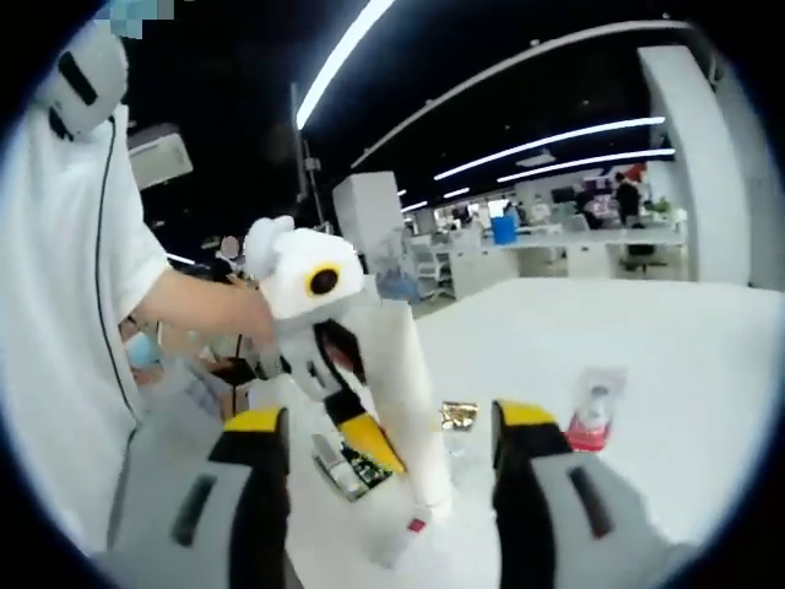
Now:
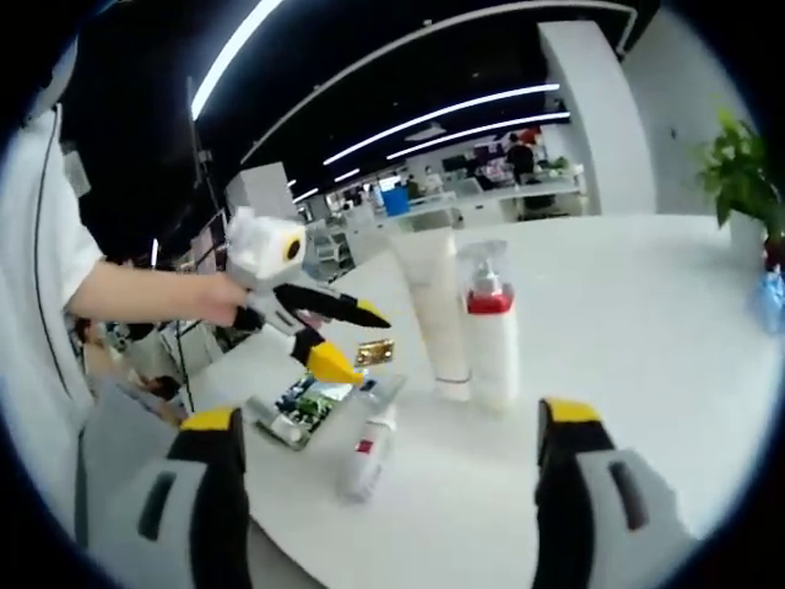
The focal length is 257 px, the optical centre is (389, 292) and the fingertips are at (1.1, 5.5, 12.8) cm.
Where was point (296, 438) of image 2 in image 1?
[352, 489]
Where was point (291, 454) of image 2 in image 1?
[344, 503]
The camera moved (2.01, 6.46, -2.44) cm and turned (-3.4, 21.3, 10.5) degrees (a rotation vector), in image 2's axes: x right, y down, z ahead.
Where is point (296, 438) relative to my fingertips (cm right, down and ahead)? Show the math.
Match in image 1: (352, 489)
Lens distortion: too large to triangulate
Depth by eye ≈ 24.9 cm
Right of the camera ≈ -10.8 cm
Down from the camera ≈ 16.9 cm
Offset = (right, down, depth) - fingertips = (-10.8, 16.9, 24.9) - (1.1, 5.5, 12.8) = (-11.9, 11.4, 12.1) cm
If I closed now, would that point be between the fingertips? no
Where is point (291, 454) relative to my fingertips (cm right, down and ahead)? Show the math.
Match in image 1: (344, 503)
Lens distortion: too large to triangulate
Depth by eye ≈ 24.5 cm
Right of the camera ≈ -11.7 cm
Down from the camera ≈ 19.3 cm
Offset = (right, down, depth) - fingertips = (-11.7, 19.3, 24.5) - (1.1, 5.5, 12.8) = (-12.8, 13.8, 11.7) cm
If I closed now, would that point be between the fingertips? no
